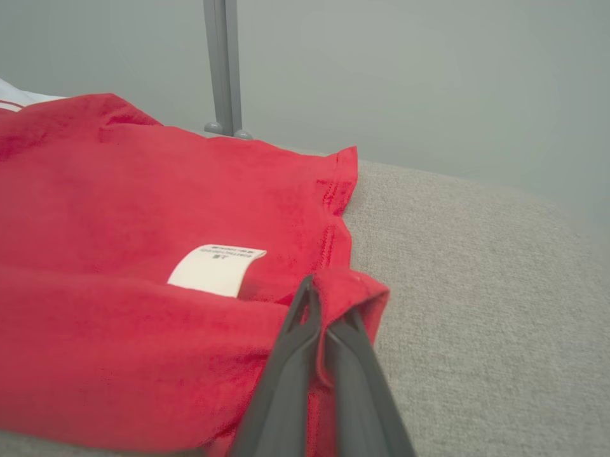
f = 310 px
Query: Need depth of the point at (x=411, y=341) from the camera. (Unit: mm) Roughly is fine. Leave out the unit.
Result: 142
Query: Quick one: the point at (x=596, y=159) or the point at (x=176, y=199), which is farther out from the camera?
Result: point at (x=596, y=159)
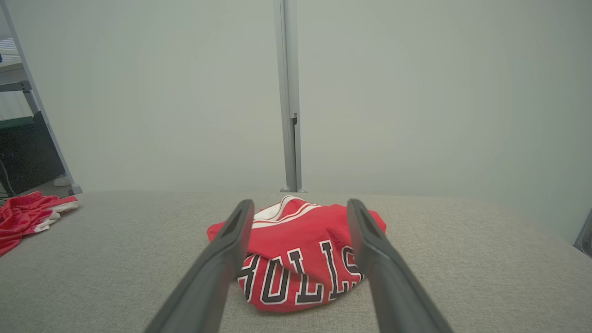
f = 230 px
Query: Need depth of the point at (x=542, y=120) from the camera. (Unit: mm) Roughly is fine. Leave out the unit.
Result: 586
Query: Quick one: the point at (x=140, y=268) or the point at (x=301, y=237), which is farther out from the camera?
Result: point at (x=140, y=268)
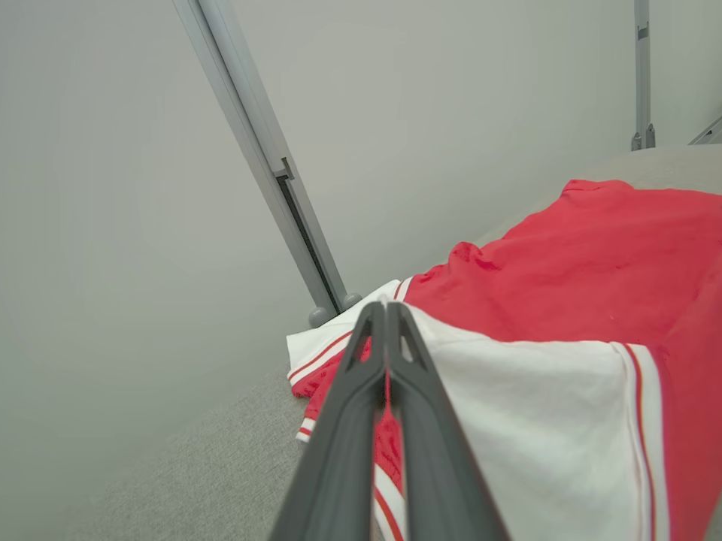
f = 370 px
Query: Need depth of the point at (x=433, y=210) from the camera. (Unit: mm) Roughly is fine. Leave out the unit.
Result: 719
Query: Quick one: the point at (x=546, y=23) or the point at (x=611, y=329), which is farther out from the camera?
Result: point at (x=546, y=23)
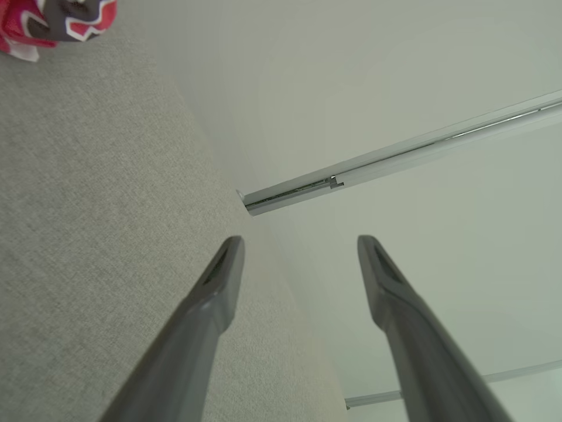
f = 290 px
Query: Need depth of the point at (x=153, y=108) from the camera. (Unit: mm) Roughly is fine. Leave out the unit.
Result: 302
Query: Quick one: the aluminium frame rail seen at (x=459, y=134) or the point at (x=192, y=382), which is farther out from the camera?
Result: aluminium frame rail seen at (x=459, y=134)
